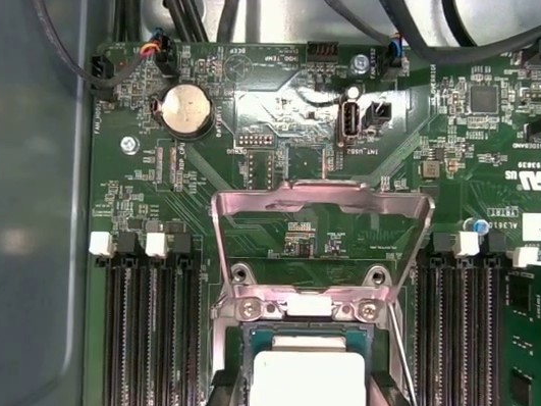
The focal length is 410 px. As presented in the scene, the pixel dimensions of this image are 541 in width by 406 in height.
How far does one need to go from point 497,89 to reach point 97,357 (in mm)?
197

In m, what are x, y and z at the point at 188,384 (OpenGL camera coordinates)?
(-0.032, -0.072, -0.159)

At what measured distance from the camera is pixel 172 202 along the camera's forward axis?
166mm

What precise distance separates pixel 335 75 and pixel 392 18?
0.038 m

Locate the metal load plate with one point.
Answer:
(322, 193)

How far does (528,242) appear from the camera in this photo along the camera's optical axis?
0.162 meters

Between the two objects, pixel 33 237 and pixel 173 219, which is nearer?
pixel 33 237

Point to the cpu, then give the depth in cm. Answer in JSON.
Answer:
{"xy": [308, 401], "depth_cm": 14.4}

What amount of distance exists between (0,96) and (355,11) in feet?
0.476

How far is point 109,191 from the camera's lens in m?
0.167

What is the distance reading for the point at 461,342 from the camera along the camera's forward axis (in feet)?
0.511

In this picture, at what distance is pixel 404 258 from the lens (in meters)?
0.158

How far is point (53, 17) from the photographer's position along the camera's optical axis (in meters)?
0.147

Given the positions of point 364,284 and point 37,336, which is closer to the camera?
point 37,336

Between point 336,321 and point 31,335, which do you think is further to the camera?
point 336,321

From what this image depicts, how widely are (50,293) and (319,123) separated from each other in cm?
12.0

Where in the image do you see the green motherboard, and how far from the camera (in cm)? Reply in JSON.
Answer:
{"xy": [262, 121], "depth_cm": 16.8}

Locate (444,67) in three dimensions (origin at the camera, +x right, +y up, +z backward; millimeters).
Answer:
(73, 56, -168)

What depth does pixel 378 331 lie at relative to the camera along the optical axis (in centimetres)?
15.8

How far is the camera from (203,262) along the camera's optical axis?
0.164 m
